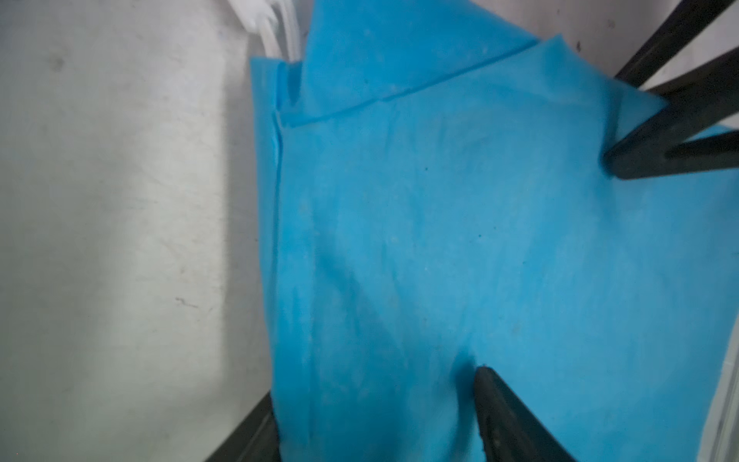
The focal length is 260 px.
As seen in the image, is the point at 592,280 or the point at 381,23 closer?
the point at 381,23

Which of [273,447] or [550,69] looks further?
[550,69]

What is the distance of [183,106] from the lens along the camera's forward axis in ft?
0.248

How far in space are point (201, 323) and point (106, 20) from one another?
84 millimetres

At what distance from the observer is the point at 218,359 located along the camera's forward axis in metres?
0.086

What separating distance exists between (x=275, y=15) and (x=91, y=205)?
73 mm

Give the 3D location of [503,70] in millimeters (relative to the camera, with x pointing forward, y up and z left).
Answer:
(90, 52, -44)

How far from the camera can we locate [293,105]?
0.231ft

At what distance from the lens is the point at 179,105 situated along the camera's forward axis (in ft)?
0.248

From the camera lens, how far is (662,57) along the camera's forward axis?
0.103 meters

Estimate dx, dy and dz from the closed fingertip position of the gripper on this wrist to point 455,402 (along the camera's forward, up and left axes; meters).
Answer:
(-0.005, -0.005, -0.027)

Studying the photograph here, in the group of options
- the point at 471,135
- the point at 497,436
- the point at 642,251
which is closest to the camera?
the point at 497,436

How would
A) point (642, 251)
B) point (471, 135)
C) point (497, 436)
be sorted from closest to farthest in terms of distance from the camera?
1. point (497, 436)
2. point (471, 135)
3. point (642, 251)

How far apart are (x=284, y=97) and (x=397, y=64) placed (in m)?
0.035

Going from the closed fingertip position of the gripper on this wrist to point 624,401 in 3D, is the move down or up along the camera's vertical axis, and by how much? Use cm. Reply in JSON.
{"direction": "down", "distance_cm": 2.2}

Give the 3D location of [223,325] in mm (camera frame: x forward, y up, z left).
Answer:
(85, -29, 51)

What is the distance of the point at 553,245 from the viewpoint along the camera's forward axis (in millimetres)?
100

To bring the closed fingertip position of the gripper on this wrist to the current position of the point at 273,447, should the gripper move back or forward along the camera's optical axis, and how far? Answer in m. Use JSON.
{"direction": "back", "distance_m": 0.031}

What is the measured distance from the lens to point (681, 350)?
124mm

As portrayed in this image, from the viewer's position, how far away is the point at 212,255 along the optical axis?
8.2 centimetres

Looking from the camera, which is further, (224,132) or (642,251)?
(642,251)

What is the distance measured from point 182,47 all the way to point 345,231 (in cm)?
6.8

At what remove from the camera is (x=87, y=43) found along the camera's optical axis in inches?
2.72

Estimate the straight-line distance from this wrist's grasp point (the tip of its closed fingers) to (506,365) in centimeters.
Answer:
4.7

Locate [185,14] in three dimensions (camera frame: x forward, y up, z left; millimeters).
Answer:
(74, 58, 55)

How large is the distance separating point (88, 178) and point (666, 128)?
17.9 cm
